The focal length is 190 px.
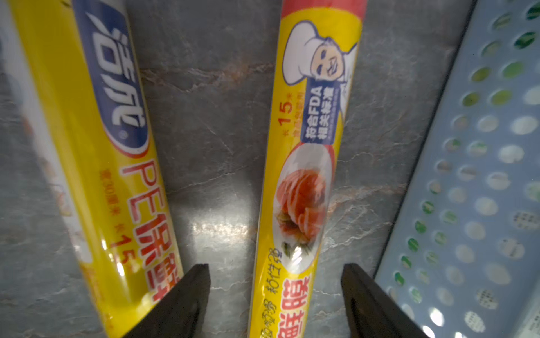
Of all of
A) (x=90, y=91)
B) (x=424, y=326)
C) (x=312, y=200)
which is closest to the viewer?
(x=90, y=91)

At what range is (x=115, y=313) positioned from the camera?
0.09m

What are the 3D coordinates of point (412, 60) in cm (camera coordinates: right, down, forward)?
(10.1, -7.1, 13.5)

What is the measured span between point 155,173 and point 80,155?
1.12 inches

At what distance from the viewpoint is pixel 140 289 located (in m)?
0.09

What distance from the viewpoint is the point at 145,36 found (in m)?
0.10

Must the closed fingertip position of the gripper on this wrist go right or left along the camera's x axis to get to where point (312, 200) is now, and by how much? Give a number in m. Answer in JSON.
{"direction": "right", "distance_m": 0.021}

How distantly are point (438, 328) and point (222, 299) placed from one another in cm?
14.9

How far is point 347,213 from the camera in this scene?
154 millimetres

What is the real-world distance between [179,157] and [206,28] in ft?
0.23

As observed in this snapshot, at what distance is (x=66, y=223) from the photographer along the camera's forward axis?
78 mm

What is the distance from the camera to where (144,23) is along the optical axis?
9.8 centimetres

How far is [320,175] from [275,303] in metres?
0.08

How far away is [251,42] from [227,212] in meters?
0.10

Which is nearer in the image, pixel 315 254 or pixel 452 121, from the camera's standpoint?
pixel 315 254

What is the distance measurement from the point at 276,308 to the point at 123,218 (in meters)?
0.09

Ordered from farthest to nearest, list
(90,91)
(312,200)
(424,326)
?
(424,326), (312,200), (90,91)

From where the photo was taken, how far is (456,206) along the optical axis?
0.12m

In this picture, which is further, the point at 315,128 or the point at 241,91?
the point at 241,91

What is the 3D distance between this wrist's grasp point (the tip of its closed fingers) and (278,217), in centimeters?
2.6

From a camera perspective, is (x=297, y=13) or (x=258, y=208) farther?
(x=258, y=208)

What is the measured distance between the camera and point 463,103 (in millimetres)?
129

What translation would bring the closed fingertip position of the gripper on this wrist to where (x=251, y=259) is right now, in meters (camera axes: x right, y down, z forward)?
(-0.015, 0.016, 0.050)

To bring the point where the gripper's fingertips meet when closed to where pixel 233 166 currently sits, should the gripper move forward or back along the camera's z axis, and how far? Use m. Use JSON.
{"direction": "forward", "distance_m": 0.030}

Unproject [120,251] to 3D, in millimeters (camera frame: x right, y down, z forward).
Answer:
(-66, 35, 83)

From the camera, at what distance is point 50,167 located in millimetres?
71

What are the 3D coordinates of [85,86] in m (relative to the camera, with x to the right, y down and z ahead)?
(-0.068, -0.027, 0.069)
